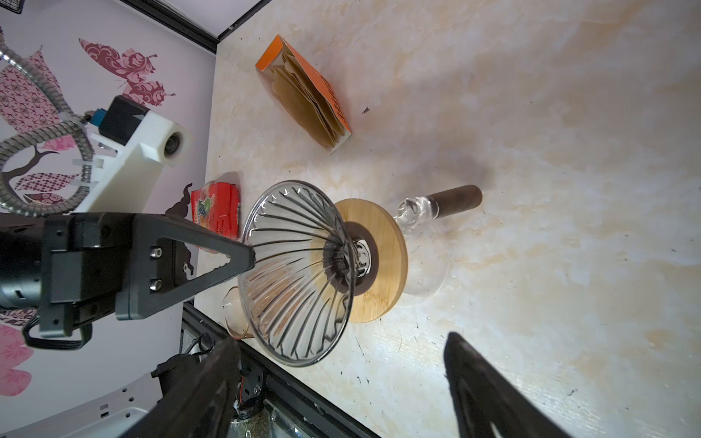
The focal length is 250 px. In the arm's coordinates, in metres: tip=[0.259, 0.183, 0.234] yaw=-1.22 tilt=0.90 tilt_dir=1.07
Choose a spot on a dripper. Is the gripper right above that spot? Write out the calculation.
Dripper: at (299, 273)
Spot straight below the gripper: (470, 286)
Error right in the picture ≈ -0.091 m
Error up in the picture ≈ 0.018 m
Picture right, in the arm's axes = (cos(yaw), sin(yaw)) = (cos(-1.22), sin(-1.22)) = (0.344, -0.939)
Picture up, in the arm's axes = (-sin(yaw), cos(yaw)) = (0.939, 0.344)
Move = error right × picture right + error up × picture up = -0.091 × (0.344, -0.939) + 0.018 × (0.939, 0.344) = (-0.014, 0.092) m
Target = tip + move = (0.259, 0.183) + (-0.014, 0.092) = (0.245, 0.275) m
Length of the move = √((-0.014)² + 0.092²) = 0.093 m
Lined up (within 0.02 m)? 0.093 ≥ 0.02, so no
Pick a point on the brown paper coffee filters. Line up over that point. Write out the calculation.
Brown paper coffee filters: at (303, 95)
Spot straight below the gripper: (470, 286)
Error right in the picture ≈ -0.179 m
Error up in the picture ≈ 0.241 m
Picture right, in the arm's axes = (cos(yaw), sin(yaw)) = (cos(-1.22), sin(-1.22)) = (0.344, -0.939)
Picture up, in the arm's axes = (-sin(yaw), cos(yaw)) = (0.939, 0.344)
Move = error right × picture right + error up × picture up = -0.179 × (0.344, -0.939) + 0.241 × (0.939, 0.344) = (0.165, 0.251) m
Target = tip + move = (0.259, 0.183) + (0.165, 0.251) = (0.424, 0.434) m
Length of the move = √(0.165² + 0.251²) = 0.300 m
Lined up before moving (within 0.02 m)? 0.300 ≥ 0.02, so no
